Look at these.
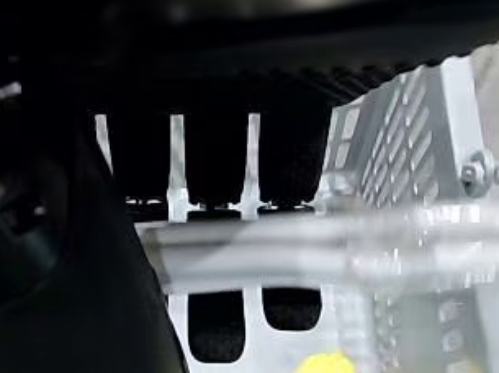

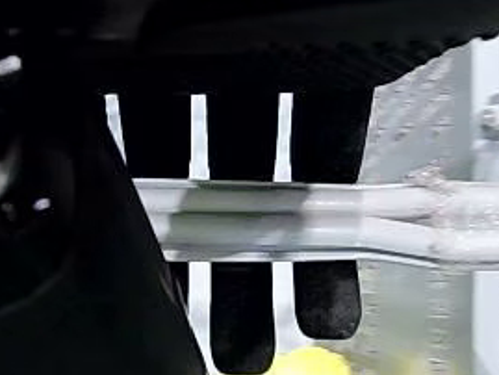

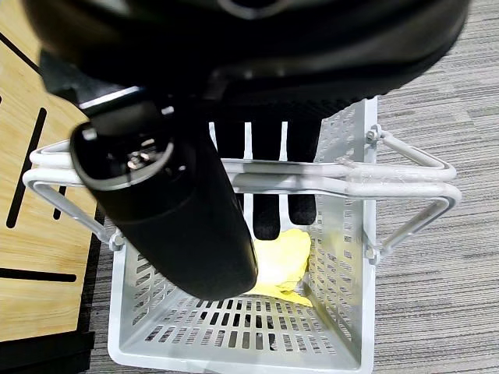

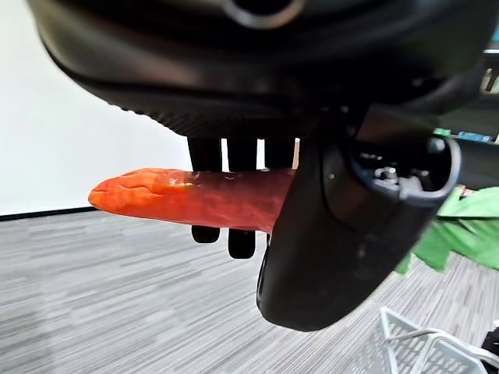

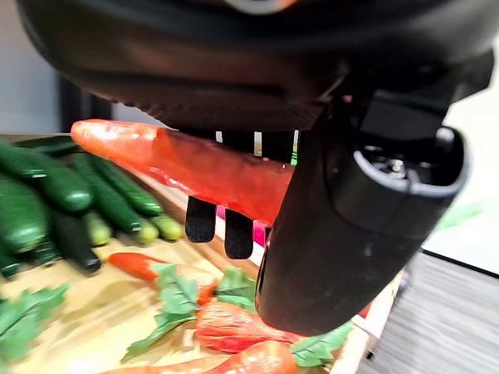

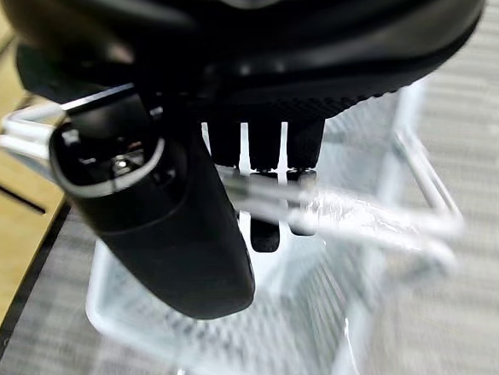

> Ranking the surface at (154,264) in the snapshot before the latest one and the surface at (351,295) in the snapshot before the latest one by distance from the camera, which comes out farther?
the surface at (154,264) in the snapshot before the latest one
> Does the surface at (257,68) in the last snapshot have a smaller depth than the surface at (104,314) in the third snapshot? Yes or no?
yes
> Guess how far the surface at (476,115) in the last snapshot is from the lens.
approximately 785 mm
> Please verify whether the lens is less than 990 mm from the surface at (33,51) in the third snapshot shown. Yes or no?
yes
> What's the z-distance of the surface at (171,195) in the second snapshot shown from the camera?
approximately 110 mm
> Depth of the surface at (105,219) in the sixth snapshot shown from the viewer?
approximately 55 mm
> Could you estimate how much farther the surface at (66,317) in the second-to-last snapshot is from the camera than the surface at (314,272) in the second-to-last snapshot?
approximately 170 mm
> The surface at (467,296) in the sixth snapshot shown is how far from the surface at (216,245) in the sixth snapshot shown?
approximately 721 mm
